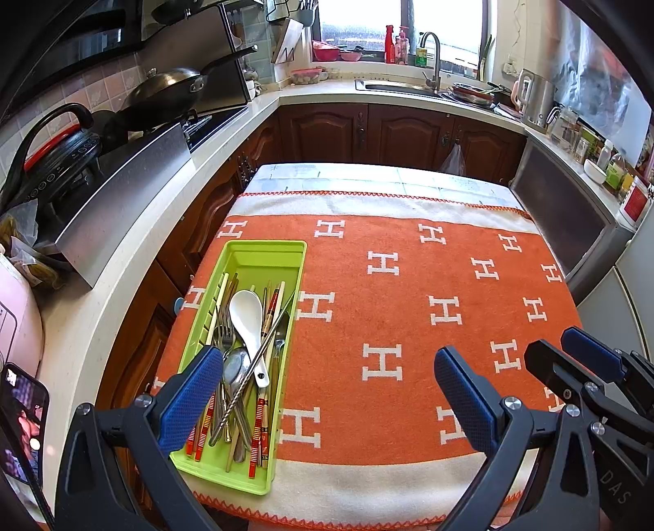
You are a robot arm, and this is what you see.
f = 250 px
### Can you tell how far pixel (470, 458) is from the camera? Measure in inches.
7.4 inches

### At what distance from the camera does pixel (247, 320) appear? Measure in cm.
28.9 centimeters

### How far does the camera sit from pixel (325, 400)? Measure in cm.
25.0 centimeters

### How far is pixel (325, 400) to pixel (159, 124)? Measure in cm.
80.5 centimeters

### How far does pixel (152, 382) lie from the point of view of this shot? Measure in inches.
12.5 inches

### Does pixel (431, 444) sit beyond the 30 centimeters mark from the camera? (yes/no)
no

